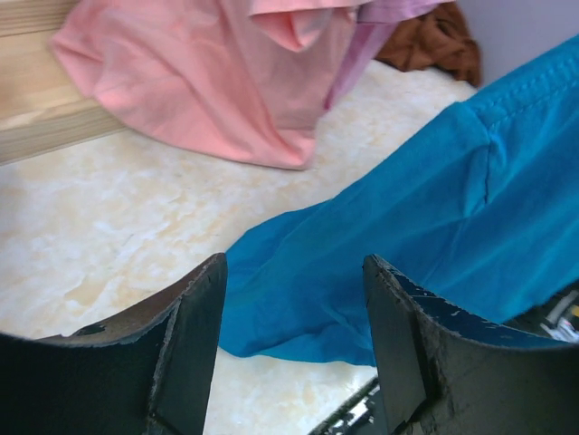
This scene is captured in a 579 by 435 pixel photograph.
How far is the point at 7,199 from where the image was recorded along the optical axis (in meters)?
0.399

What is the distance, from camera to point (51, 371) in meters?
0.048

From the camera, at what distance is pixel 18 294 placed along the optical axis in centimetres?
35.4

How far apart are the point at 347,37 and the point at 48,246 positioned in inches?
15.58

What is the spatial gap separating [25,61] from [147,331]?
0.603 metres

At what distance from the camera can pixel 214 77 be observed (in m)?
0.477

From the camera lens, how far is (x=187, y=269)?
0.407 meters

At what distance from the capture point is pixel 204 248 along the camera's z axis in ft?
1.393

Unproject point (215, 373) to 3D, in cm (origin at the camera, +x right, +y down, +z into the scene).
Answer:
(-8.0, 15.9, 36.0)

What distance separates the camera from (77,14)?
0.520 meters

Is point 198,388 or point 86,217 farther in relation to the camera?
point 86,217

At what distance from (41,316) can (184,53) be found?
0.360 meters

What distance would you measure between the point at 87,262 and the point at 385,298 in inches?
14.79

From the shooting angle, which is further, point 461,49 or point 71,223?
point 461,49

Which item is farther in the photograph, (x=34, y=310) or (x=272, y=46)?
(x=272, y=46)

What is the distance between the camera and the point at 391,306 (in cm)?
10.6

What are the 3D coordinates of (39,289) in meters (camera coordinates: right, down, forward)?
(-0.263, 0.074, 0.361)

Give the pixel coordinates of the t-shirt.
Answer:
[407, 227]
